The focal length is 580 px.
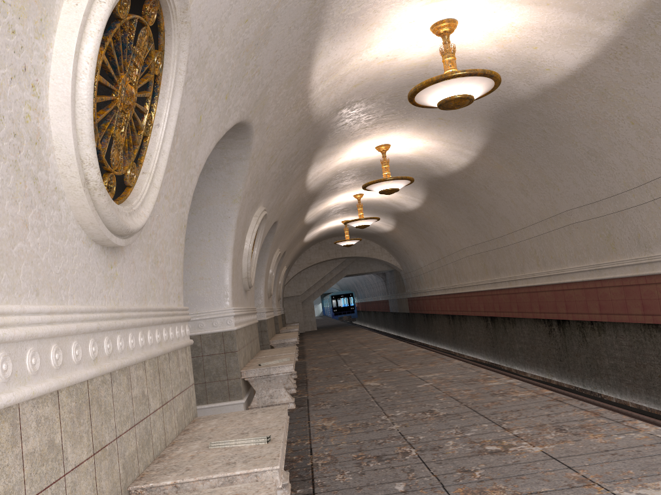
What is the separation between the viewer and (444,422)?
4994mm

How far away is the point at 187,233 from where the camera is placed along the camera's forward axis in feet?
21.4

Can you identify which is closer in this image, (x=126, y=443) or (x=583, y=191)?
(x=126, y=443)

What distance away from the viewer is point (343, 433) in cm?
506

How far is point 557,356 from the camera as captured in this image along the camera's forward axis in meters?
11.5

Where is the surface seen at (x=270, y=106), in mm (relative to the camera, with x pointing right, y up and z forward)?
(-581, 1363, 5620)

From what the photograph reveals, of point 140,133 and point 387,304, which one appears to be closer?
point 140,133

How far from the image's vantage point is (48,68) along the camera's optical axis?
1768mm

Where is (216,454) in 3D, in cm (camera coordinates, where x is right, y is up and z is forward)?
(-52, -96, 268)

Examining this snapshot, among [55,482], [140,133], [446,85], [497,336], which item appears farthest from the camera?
[497,336]

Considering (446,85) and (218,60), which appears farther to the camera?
(446,85)

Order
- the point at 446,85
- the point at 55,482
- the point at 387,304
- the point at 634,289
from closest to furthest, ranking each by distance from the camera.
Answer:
the point at 55,482
the point at 446,85
the point at 634,289
the point at 387,304

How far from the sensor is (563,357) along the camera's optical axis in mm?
11251

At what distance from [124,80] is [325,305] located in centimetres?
5743

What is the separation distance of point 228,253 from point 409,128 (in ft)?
16.0

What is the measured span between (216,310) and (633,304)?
19.8 ft

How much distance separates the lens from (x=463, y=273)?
661 inches

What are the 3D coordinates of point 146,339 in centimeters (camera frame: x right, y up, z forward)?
(-91, -45, 285)

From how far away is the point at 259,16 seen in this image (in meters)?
3.91

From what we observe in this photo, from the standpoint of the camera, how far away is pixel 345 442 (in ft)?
15.5

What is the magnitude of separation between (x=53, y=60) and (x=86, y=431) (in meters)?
1.22

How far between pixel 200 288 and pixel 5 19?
5.26 meters

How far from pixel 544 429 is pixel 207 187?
13.2 ft
